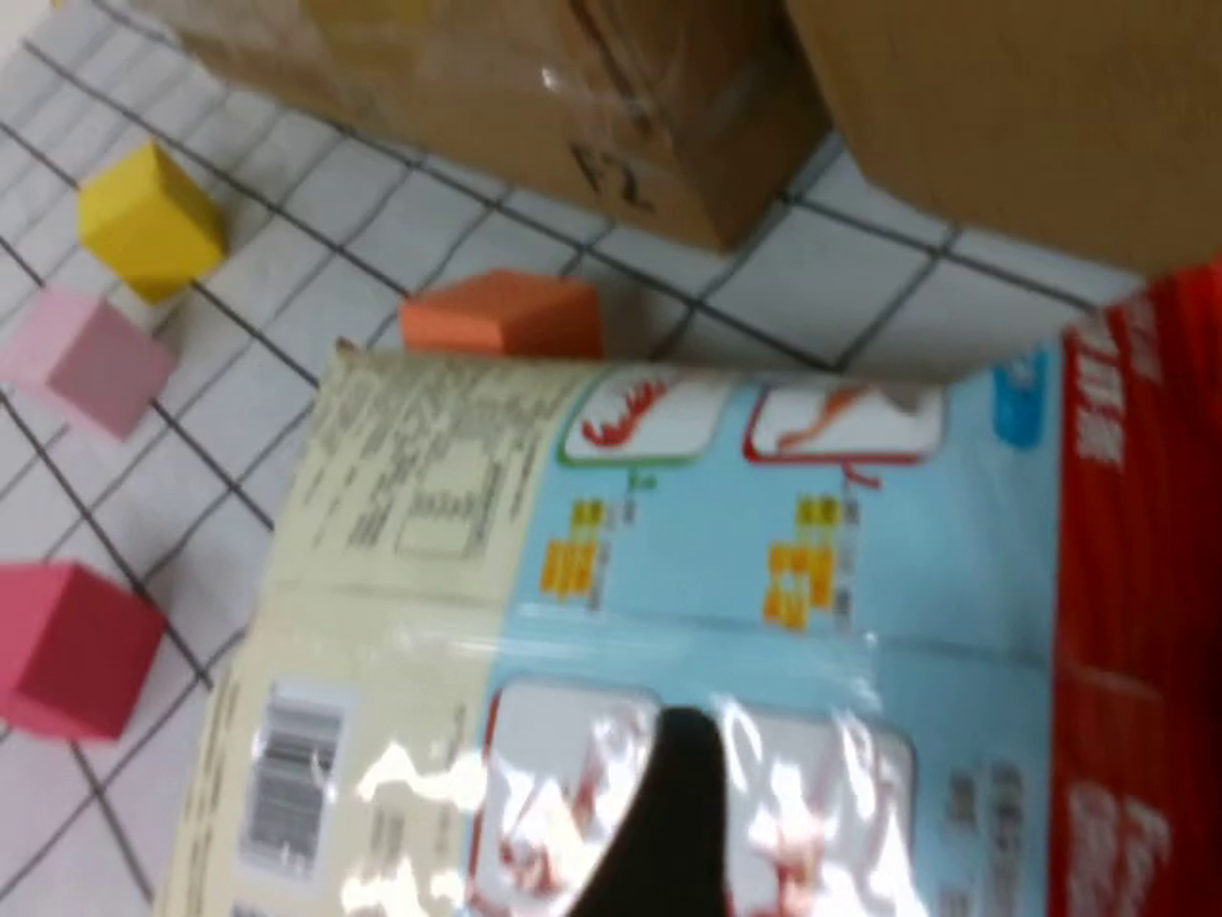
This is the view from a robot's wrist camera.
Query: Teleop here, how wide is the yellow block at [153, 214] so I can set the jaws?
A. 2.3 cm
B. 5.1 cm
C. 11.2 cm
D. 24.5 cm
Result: B
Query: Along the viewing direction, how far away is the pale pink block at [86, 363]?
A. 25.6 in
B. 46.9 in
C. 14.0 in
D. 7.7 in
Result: C
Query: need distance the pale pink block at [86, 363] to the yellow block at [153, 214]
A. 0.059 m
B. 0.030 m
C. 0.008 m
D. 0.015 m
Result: A
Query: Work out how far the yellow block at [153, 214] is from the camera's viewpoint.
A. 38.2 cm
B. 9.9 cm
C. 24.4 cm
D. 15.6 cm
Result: A
